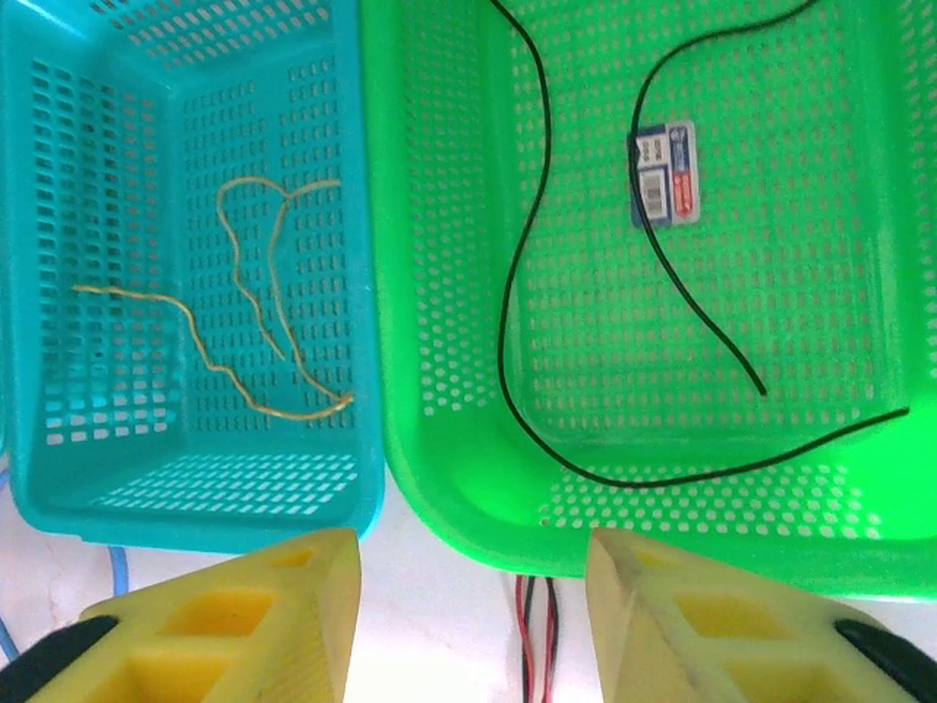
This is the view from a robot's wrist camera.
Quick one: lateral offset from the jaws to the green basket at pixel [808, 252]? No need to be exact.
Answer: About 17 cm right, I think.
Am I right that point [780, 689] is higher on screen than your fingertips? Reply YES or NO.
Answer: NO.
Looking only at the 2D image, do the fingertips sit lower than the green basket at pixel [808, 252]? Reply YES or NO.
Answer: YES.
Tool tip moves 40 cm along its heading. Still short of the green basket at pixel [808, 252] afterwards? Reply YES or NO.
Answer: NO
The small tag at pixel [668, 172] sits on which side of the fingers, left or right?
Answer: Right, I think.
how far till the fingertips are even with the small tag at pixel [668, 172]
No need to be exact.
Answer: Estimated 25 cm.
